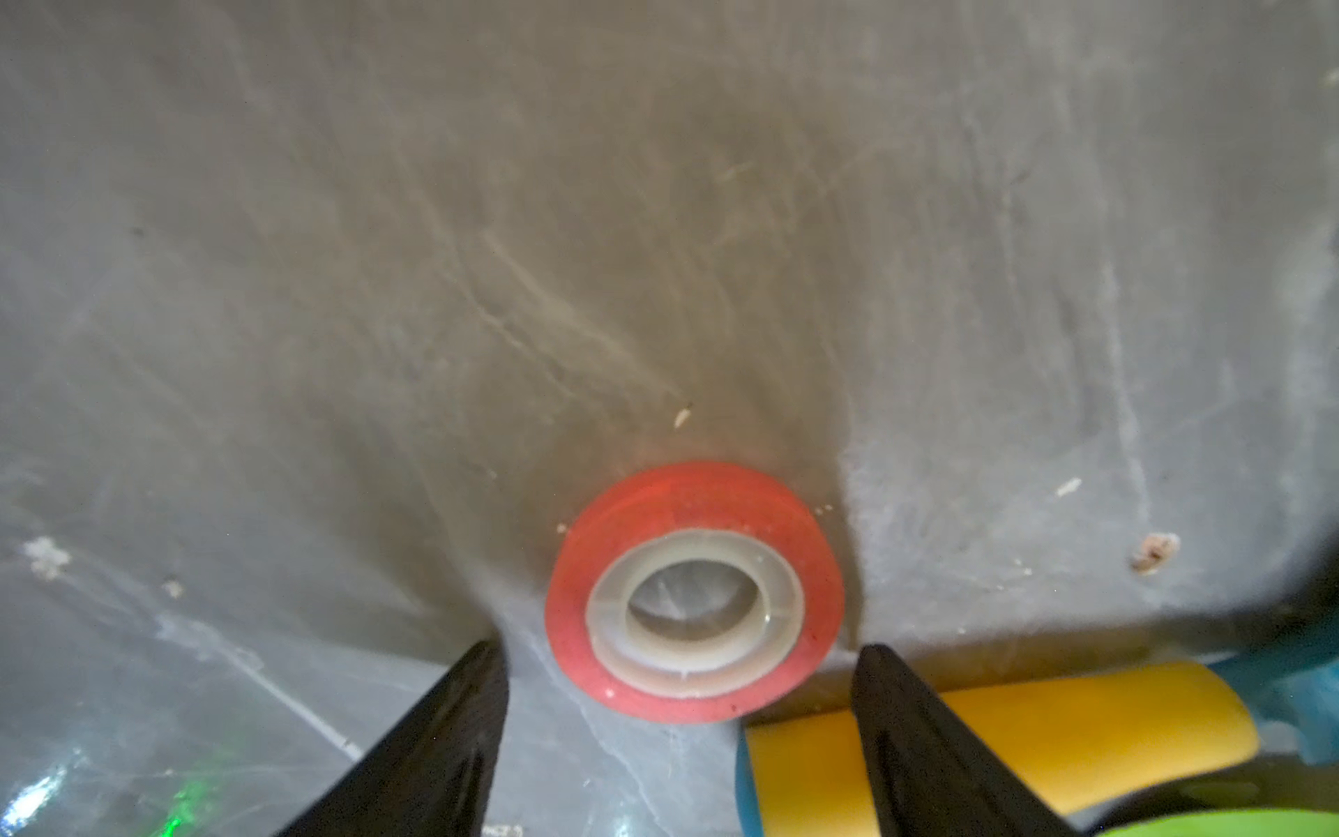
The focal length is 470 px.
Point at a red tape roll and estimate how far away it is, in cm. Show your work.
Location: (694, 495)
Opposite edges: (548, 592), (843, 592)
Apparent span = 843 − 548 = 295 px
Real span ≈ 5.3 cm
Distance from the camera = focal length × real span / apparent span = 470 × 5.3 / 295 = 8.4 cm
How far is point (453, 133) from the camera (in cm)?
6.1
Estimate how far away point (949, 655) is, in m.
0.105
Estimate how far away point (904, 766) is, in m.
0.076
